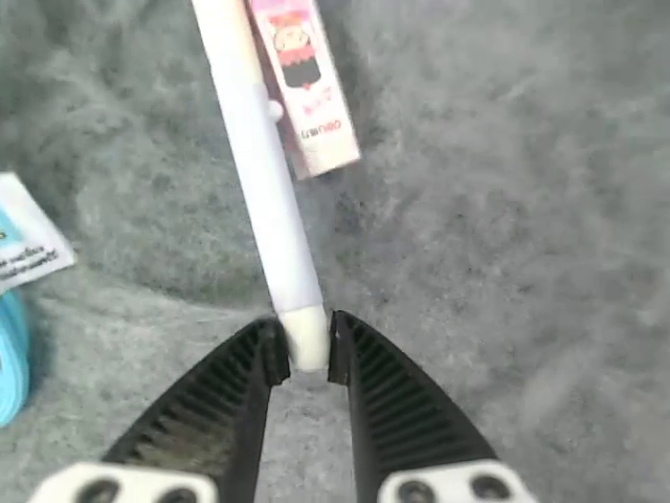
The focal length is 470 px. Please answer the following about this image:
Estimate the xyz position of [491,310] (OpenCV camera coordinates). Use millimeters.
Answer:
(51, 20, 165)

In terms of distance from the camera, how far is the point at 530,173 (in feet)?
0.508

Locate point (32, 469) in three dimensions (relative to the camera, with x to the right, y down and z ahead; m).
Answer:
(-0.112, 0.078, 0.169)

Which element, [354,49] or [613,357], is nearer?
[354,49]

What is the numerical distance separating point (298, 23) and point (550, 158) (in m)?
0.089

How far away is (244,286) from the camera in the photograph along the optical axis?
158 mm

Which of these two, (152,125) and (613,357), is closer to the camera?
(152,125)

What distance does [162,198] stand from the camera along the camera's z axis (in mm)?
151

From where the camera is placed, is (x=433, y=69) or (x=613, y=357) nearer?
(x=433, y=69)

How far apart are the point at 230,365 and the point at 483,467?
0.187ft

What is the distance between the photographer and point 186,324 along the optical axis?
0.525 feet

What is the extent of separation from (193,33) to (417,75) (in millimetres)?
68

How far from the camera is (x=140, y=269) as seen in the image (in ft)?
0.509

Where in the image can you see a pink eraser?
[306, 89]

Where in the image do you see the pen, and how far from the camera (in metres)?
(257, 178), 0.121 metres

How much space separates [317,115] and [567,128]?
3.17 inches

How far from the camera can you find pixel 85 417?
0.542 ft

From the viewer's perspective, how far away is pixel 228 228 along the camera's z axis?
0.154 m

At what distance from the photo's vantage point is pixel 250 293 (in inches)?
6.25

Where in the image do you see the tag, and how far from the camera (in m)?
[26, 246], 0.149 m
